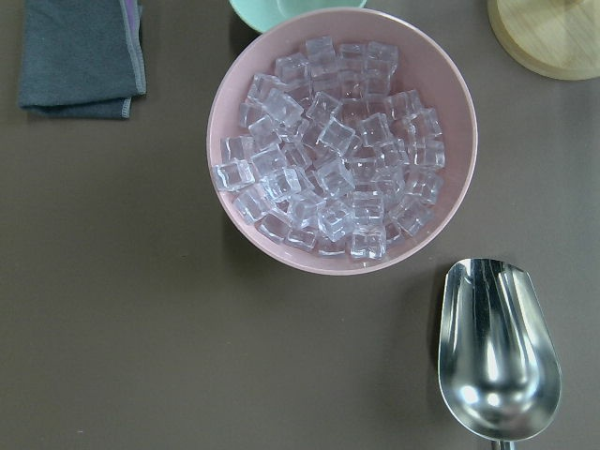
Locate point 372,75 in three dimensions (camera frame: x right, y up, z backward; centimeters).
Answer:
(6.0, 12.4, -36.2)

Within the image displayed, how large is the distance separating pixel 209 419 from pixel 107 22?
1.324 ft

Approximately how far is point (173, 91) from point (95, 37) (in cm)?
9.6

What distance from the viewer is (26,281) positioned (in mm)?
442

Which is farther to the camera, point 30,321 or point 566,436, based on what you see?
point 30,321

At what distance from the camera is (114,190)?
0.436 m

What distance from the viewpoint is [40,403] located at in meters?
0.435

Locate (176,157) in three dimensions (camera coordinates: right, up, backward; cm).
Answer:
(-12.4, 6.5, -43.1)

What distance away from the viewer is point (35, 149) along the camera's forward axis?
17.59 inches

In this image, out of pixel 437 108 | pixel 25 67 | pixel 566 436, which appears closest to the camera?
pixel 437 108

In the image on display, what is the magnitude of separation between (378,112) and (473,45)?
0.124 meters

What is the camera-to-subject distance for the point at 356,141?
1.204ft

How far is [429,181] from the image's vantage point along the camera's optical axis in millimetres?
343

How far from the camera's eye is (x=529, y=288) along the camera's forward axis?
0.374 m

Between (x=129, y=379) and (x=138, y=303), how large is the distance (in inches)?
2.95

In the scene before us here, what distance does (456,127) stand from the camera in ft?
1.083

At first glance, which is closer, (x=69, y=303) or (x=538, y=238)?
(x=538, y=238)

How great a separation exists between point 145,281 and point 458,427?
1.065 ft

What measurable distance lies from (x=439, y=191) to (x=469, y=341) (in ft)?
0.447

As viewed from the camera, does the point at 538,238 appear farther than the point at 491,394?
Yes

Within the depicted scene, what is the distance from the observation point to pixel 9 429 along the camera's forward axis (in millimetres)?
437

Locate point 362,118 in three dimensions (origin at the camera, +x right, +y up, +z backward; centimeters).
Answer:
(5.3, 9.1, -37.7)

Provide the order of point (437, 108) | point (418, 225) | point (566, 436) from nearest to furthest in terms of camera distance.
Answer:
point (418, 225)
point (437, 108)
point (566, 436)
